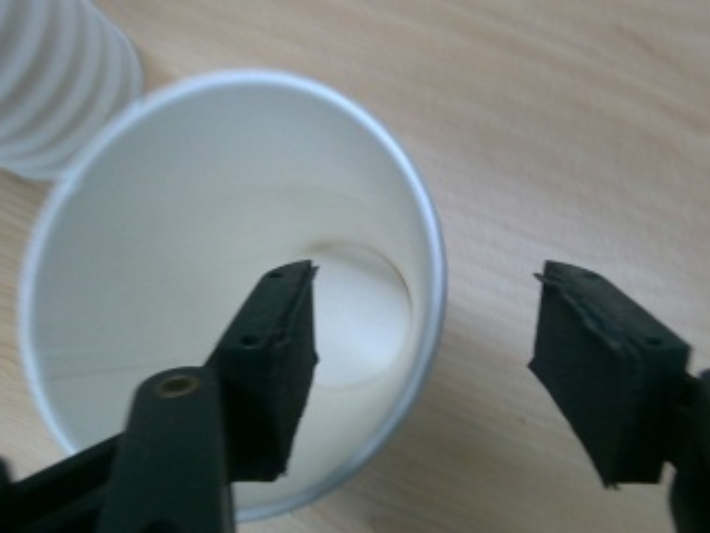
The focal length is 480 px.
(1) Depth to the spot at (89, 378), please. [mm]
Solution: 113 mm
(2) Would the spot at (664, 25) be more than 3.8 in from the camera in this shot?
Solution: yes
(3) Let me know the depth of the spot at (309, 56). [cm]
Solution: 22.5 cm
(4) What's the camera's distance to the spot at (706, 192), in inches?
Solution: 7.1 in
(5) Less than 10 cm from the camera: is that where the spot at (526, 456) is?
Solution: no
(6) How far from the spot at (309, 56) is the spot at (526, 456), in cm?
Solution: 19.6 cm
